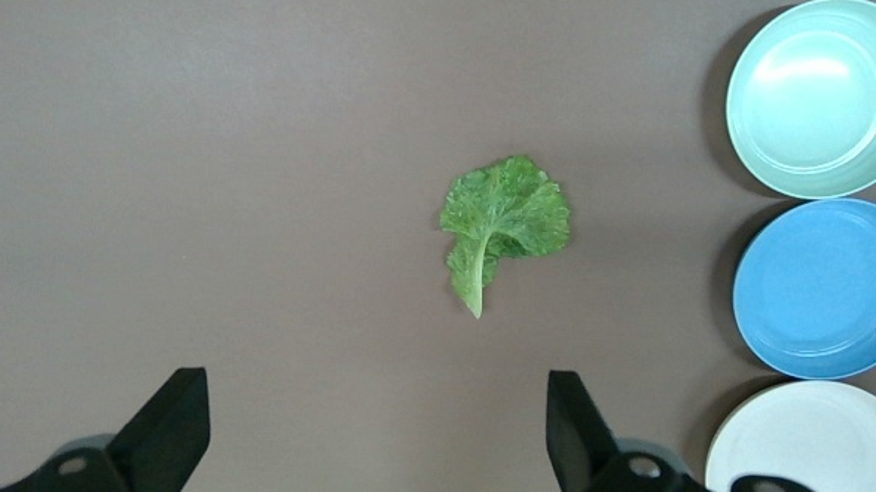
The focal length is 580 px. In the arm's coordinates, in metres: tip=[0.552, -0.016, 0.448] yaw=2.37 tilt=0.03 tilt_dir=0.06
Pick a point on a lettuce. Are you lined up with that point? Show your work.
Lettuce: pixel (506, 222)
Where the gripper would land: (414, 196)
Gap right in the image ≈ 0.094 m
Gap up in the image ≈ -0.027 m
Image right, in the arm's axes = (cos(yaw), sin(yaw)) = (cos(2.37), sin(2.37)) = (-0.717, 0.697)
Image up, in the arm's axes = (-sin(yaw), cos(yaw)) = (-0.697, -0.717)
Move = gap right × image right + gap up × image up = 0.094 × (-0.717, 0.697) + (-0.027) × (-0.697, -0.717) = (-0.049, 0.085) m
Goal = tip + move = (0.552, -0.016) + (-0.049, 0.085) = (0.503, 0.069) m
Distance to move = √((-0.049)² + 0.085²) = 0.098 m
Lined up (within 0.02 m)? 0.098 ≥ 0.02, so no
